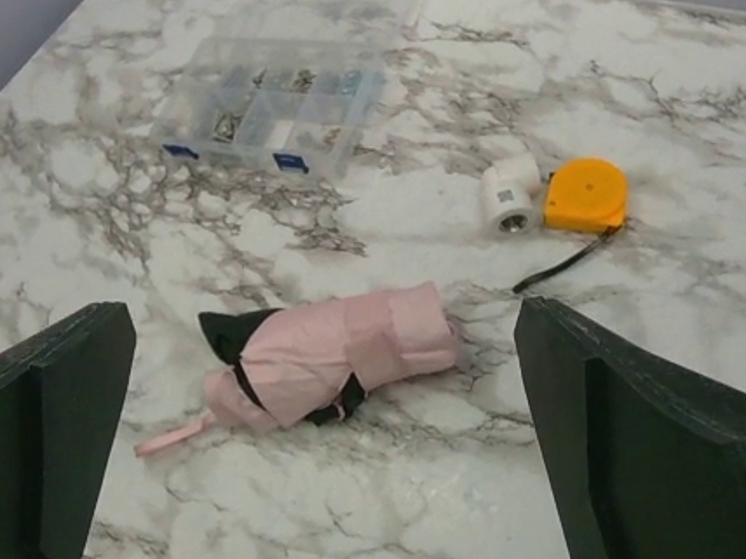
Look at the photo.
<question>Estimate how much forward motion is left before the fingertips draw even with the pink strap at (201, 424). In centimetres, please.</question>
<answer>13.8 centimetres along the approach axis.</answer>
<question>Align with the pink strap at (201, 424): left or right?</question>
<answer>For the pink strap at (201, 424), it's left.</answer>
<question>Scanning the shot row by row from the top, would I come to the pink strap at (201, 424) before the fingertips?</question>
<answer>No.</answer>
